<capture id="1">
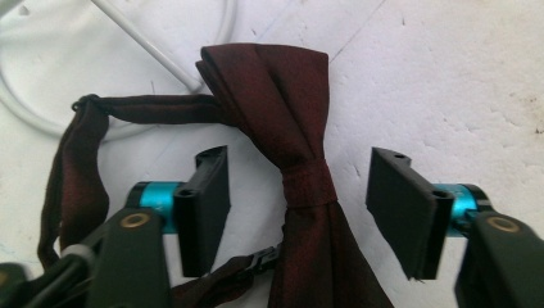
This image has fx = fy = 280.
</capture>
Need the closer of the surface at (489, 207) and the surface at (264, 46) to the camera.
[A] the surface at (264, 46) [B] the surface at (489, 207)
[B]

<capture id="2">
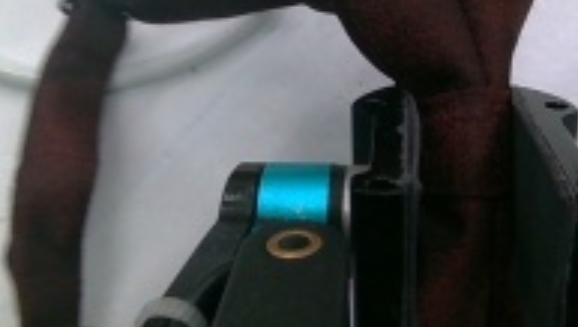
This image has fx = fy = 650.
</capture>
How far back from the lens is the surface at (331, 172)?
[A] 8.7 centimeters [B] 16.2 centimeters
[A]

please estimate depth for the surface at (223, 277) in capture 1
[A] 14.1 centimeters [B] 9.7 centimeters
[B]

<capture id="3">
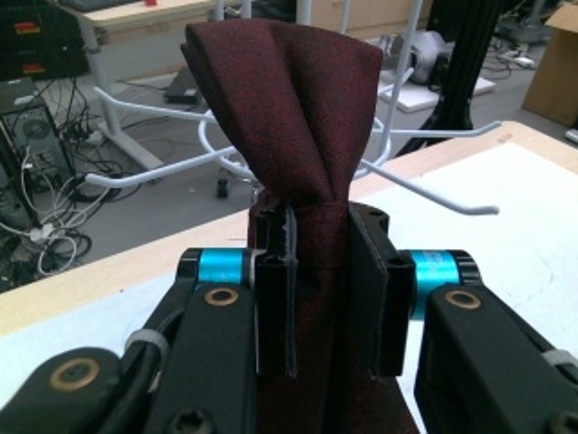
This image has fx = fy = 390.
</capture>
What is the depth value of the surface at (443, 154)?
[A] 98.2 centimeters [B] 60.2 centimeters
[B]

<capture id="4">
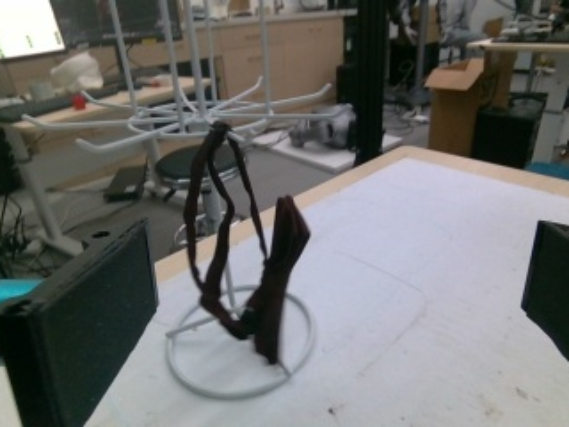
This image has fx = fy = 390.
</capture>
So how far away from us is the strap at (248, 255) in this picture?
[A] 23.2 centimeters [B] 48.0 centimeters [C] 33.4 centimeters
[B]

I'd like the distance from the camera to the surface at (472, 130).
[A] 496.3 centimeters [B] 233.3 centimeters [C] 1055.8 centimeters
[B]

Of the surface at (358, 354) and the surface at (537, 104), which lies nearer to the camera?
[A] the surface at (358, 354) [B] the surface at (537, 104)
[A]

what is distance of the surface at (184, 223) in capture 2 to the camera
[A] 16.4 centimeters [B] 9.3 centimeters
[A]

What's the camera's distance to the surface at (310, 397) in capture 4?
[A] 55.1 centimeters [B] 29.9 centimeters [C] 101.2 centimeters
[B]

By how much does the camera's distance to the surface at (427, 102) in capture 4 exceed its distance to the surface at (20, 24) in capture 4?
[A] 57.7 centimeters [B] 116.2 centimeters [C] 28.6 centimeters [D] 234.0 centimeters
[D]

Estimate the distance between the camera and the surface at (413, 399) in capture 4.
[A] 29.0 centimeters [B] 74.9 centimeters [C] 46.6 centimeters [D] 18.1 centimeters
[A]

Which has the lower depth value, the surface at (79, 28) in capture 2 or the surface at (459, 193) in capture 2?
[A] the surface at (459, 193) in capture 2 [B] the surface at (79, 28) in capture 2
[A]

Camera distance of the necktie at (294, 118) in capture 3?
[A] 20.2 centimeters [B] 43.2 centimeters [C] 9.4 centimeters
[C]

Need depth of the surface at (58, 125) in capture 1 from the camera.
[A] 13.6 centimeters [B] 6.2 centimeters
[A]

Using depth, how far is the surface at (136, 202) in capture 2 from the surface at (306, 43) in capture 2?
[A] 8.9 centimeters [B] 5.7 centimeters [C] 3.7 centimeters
[B]

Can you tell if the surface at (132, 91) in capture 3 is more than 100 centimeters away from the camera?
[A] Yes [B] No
[A]

